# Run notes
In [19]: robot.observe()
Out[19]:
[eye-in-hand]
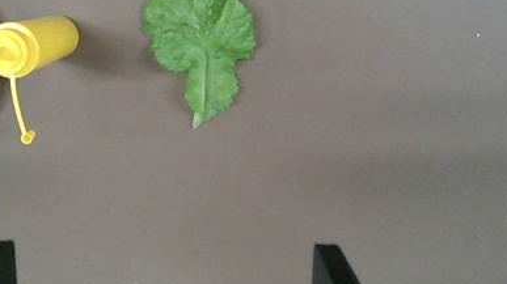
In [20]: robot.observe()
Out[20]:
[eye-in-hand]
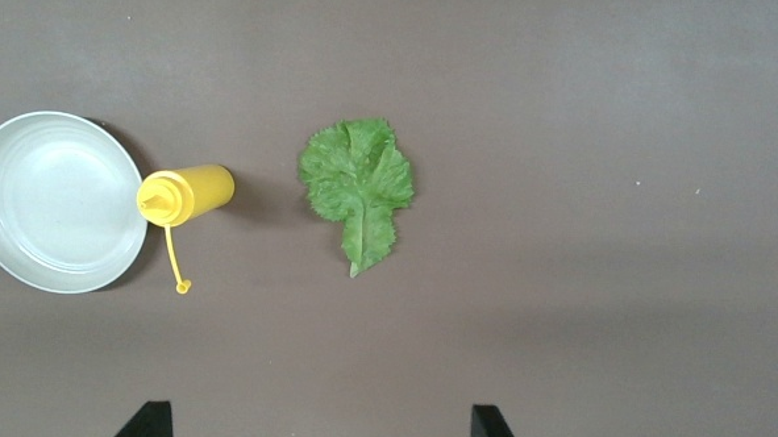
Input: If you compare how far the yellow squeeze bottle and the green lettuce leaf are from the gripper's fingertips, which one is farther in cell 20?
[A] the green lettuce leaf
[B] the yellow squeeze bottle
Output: [A] the green lettuce leaf
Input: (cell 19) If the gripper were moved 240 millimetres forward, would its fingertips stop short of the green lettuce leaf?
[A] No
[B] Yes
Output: [B] Yes
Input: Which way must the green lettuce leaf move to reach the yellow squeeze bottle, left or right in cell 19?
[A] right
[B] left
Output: [B] left
